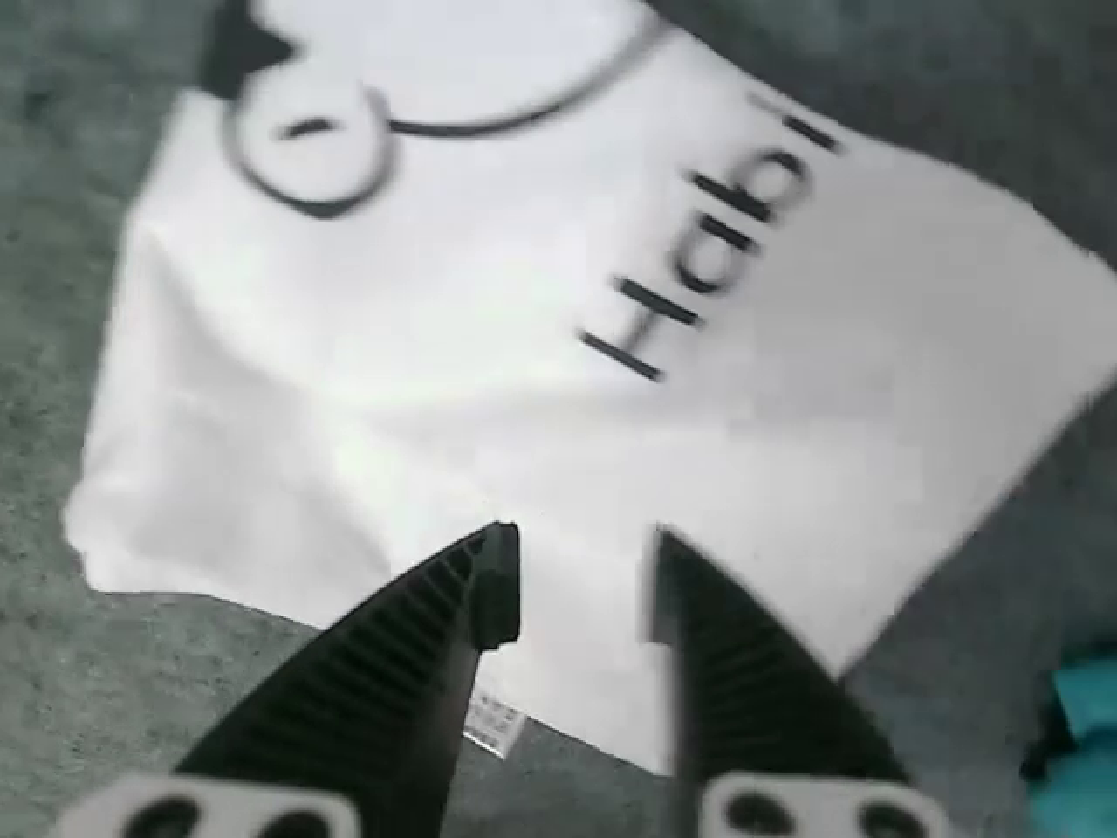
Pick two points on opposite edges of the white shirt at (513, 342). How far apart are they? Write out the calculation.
True size ≈ 20.0 cm
Endpoints: (127, 216), (996, 501)
Apparent size = √((996 - 127)² + (501 - 216)²) = 915 px
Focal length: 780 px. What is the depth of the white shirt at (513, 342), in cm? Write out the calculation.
Depth = focal length × true size / apparent size = 780 × 20.0 / 915 = 17.0 cm
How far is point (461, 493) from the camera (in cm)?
19.0
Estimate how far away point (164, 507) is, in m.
0.195
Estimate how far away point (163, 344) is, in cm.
17.4
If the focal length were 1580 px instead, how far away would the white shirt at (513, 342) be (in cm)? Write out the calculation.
Depth = focal length × true size / apparent size = 1580 × 20.0 / 915 = 34.5 cm
